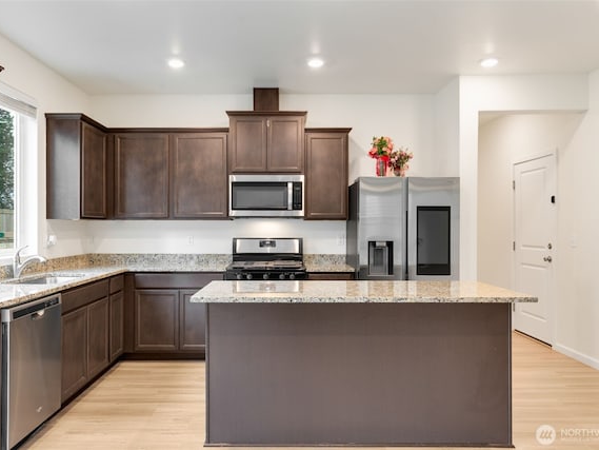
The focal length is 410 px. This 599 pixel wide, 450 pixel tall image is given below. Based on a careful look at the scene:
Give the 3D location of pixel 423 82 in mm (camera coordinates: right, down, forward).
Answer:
(1259, -1441, 4156)

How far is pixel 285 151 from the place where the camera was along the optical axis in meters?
4.08

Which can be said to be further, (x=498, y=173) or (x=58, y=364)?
(x=498, y=173)

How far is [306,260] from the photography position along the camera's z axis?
14.8ft

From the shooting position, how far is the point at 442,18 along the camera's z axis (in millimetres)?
2849

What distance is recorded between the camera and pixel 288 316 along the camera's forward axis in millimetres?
2343

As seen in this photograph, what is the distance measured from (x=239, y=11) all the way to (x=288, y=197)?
180 centimetres

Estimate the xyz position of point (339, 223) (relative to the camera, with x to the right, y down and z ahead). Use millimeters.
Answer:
(441, -12, 4516)

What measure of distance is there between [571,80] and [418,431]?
11.7ft

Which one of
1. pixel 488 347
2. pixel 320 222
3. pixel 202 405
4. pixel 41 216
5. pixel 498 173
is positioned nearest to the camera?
pixel 488 347

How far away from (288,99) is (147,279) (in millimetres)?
2398

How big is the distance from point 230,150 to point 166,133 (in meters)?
0.69

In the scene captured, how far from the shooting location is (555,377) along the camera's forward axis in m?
3.52

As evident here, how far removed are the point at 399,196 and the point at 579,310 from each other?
2.11 meters

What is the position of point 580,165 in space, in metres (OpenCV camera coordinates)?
(2.72, -0.57, 3.99)

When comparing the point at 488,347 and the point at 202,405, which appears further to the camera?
the point at 202,405

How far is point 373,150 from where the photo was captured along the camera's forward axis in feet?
13.2

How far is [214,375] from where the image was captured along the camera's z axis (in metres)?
2.33

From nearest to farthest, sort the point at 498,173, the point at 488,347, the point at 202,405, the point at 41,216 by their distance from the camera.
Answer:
the point at 488,347
the point at 202,405
the point at 41,216
the point at 498,173

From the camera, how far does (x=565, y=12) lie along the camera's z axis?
2.76m

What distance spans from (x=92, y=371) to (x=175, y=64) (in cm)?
267

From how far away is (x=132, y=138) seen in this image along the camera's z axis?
4.18m

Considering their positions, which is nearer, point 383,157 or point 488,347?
point 488,347
